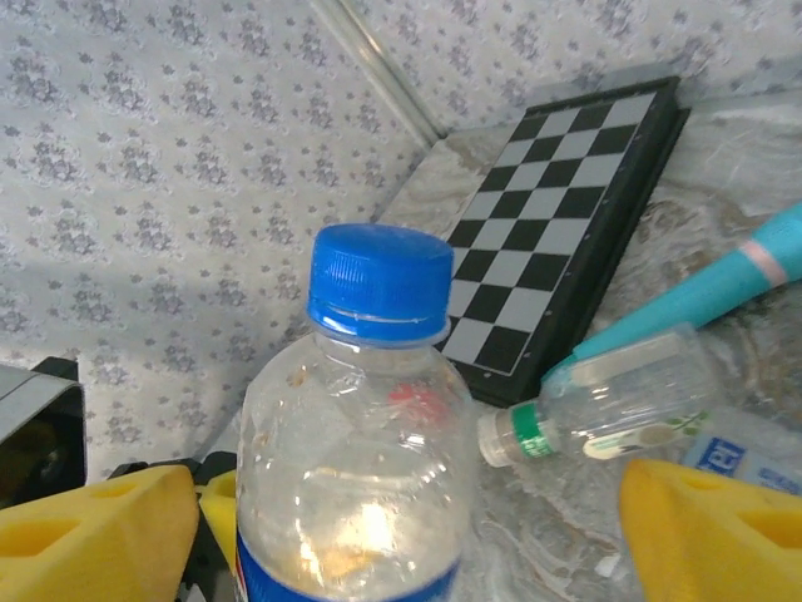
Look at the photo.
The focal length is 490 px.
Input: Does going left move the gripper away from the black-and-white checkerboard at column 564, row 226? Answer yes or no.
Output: yes
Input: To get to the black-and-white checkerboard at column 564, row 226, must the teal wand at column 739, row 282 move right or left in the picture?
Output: left
